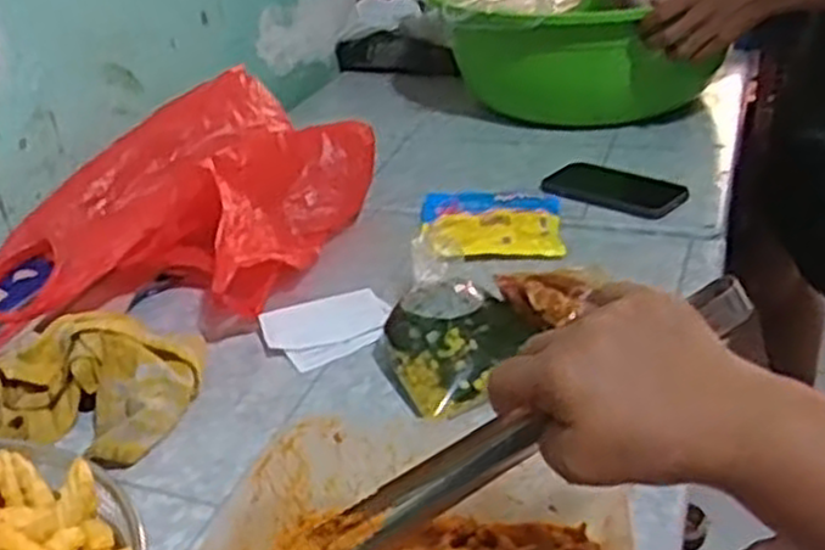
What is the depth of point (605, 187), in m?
0.987
